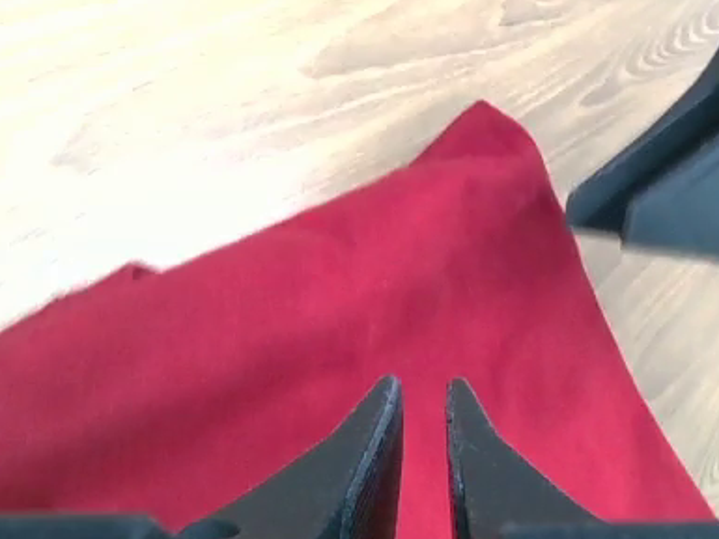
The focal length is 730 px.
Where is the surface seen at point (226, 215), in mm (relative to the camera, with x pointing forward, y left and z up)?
(282, 49, 20)

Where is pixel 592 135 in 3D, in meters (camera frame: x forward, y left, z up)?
(0.401, -0.131, 0.076)

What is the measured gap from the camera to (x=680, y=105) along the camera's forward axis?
0.742 feet

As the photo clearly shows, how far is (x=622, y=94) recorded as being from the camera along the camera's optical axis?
1.396 ft

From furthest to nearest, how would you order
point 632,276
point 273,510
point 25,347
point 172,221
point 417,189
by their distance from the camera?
1. point 632,276
2. point 417,189
3. point 172,221
4. point 25,347
5. point 273,510

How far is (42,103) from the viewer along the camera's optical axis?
0.858 feet

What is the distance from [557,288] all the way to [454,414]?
0.226 m

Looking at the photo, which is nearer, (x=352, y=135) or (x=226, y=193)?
(x=226, y=193)

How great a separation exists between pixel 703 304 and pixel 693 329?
0.067ft

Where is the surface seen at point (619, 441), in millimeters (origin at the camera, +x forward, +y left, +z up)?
(317, -117, -78)

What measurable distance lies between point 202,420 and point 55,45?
141 millimetres

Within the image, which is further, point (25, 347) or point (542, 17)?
point (542, 17)

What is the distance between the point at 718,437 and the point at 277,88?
0.296m

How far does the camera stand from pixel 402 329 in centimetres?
28.2

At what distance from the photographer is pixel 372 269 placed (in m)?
0.272

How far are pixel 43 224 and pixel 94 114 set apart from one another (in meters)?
0.045

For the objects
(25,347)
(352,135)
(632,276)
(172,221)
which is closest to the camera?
(25,347)

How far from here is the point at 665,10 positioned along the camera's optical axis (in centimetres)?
47.6

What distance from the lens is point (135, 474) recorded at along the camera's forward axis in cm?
22.1

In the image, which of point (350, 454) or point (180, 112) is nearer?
point (350, 454)

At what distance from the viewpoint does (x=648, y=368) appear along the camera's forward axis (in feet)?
1.213

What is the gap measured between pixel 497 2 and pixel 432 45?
6.1cm

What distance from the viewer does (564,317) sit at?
328mm
